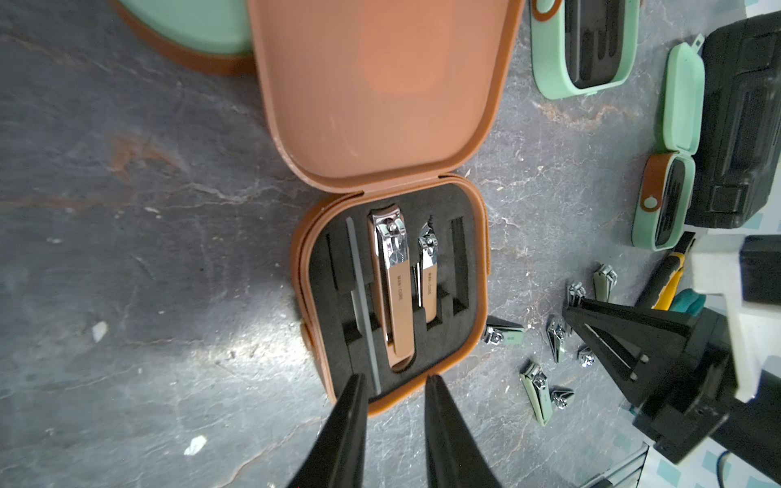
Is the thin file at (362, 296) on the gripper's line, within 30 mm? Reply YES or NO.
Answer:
YES
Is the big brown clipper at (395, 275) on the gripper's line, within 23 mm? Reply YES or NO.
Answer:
YES
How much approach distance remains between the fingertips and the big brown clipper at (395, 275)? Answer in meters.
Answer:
0.049 m
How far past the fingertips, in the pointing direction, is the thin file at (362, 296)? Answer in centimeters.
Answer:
4.2 cm
